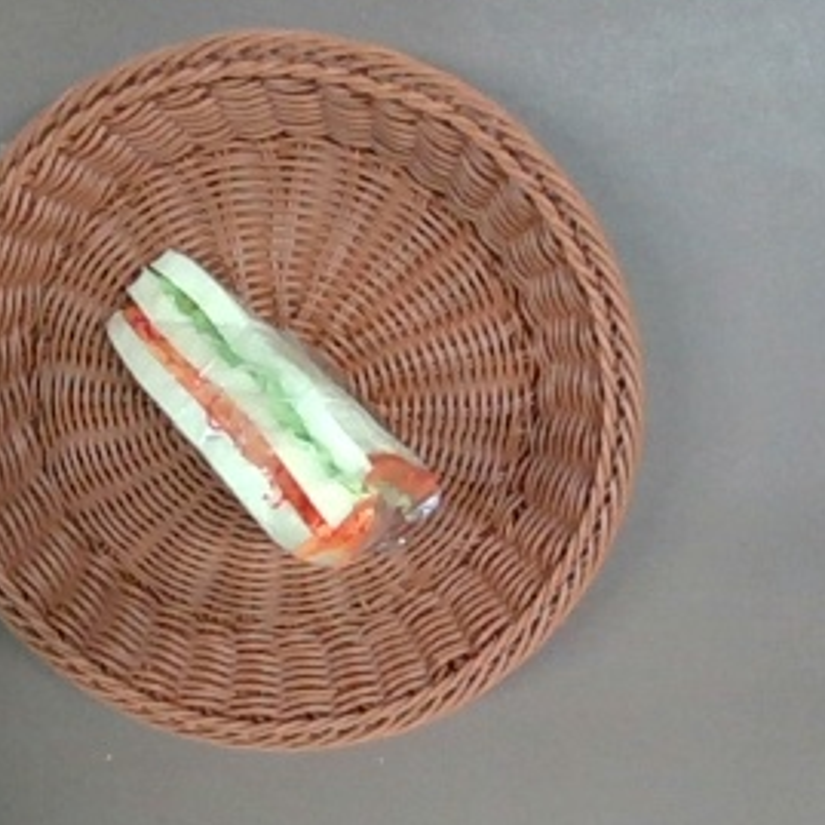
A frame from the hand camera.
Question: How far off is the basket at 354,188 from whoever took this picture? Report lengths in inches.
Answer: 19.1

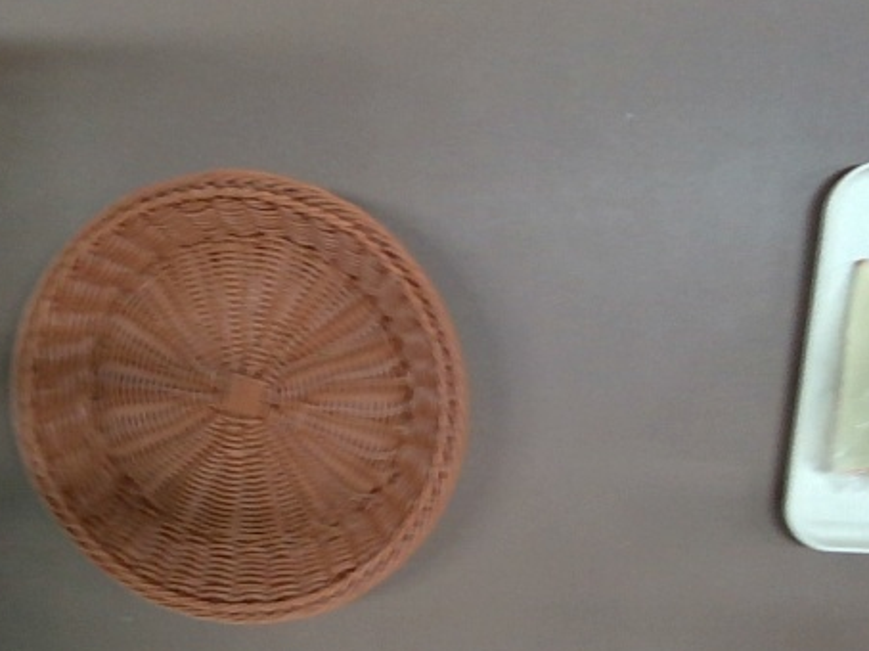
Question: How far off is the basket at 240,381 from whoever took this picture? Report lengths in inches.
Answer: 20.1

